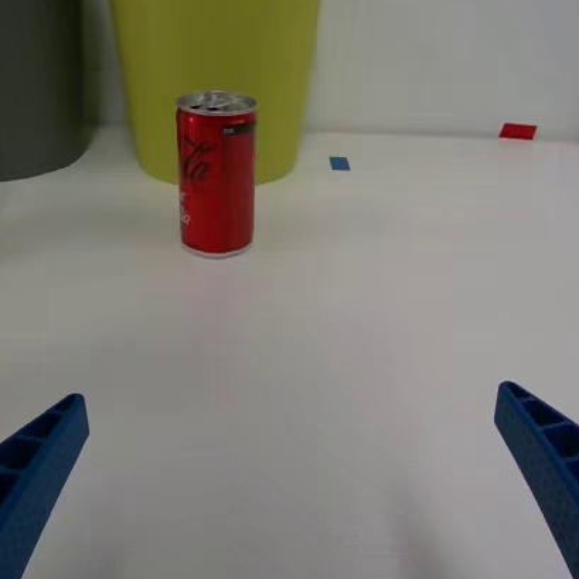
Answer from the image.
### is the red can thinner than 0.1 m across
yes

### The length of the red can is what? Answer in m. Answer in a sentence.
I'd guess 0.112 m.

